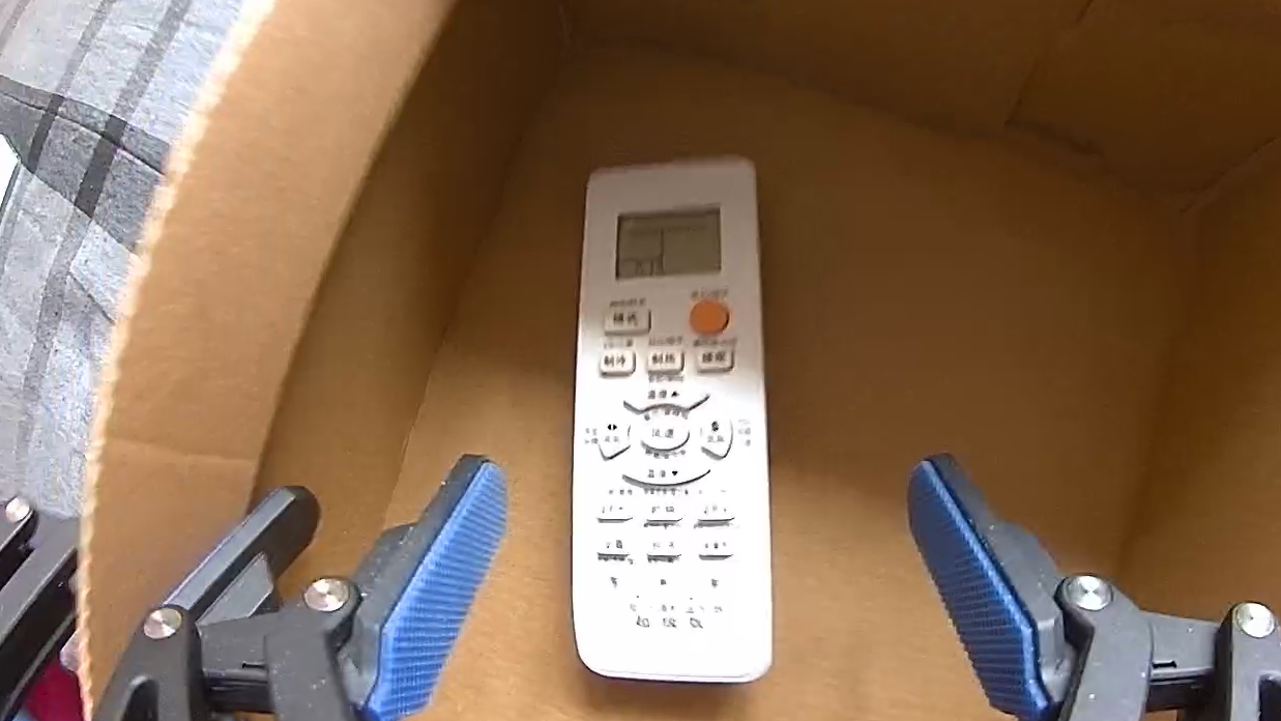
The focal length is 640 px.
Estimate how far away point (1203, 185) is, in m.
0.15
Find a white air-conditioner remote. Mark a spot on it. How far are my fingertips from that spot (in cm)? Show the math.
Where the fingertips would meet: at (716, 469), depth ≈ 12.9 cm
White air-conditioner remote: at (668, 390), depth ≈ 15.5 cm
Forward = object depth - fingertip depth = 15.5 - 12.9 = 2.6 cm
Right of the fingertips ≈ -1.2 cm
Down from the fingertips ≈ -1.3 cm
Straight-line distance = √(forward² + right² + down²) = √(2.6² + (-1.2)² + (-1.3)²) = 3.1 cm
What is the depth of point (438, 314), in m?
0.18
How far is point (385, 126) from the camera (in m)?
0.14
